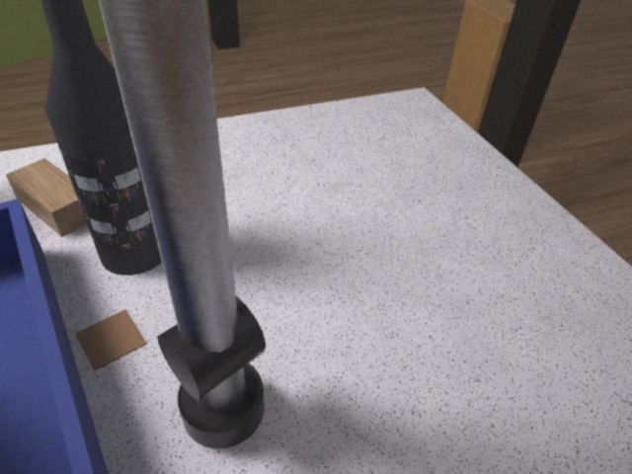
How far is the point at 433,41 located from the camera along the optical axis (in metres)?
3.296

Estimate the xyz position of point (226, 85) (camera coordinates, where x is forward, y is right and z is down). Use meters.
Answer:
(2.725, -0.490, -0.831)

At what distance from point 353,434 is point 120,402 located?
203 mm

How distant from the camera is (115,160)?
44.7 centimetres

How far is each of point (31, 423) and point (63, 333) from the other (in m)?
0.078

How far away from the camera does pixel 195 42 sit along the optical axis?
20.2 cm

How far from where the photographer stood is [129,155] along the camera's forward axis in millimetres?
455

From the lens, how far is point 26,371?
1.468ft

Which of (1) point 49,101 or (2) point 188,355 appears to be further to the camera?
(1) point 49,101

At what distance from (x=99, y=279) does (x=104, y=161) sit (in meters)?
0.153

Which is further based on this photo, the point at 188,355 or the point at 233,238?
the point at 233,238

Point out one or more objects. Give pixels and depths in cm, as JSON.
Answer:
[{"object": "tile", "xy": [110, 339], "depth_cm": 47.7}]

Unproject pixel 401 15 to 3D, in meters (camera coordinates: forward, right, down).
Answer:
(3.651, 0.628, -1.629)

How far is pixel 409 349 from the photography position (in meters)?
0.484

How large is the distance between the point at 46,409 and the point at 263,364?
0.186 meters

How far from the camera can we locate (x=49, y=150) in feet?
2.333

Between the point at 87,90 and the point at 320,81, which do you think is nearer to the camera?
the point at 87,90

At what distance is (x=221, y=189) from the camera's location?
26.2cm
